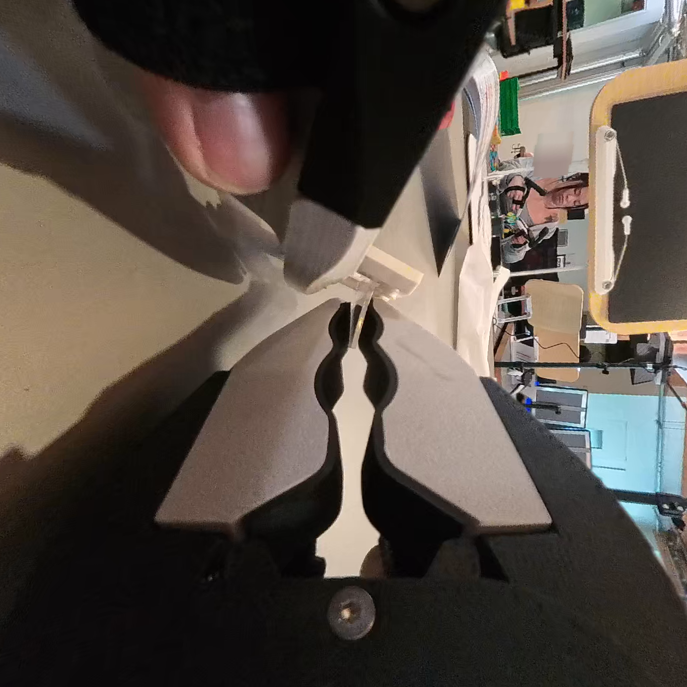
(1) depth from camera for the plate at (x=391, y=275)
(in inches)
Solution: Roughly 4.4 inches.
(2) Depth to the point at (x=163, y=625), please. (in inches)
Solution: Approximately 2.0 inches.
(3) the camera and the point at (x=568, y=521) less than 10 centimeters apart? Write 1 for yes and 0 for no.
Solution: 1
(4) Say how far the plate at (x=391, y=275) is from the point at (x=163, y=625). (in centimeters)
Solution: Close to 8.8 centimeters.
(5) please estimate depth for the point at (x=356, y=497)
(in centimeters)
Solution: Somewhere near 19.5 centimeters.
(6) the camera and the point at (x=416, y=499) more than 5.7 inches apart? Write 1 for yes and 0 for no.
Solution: 0
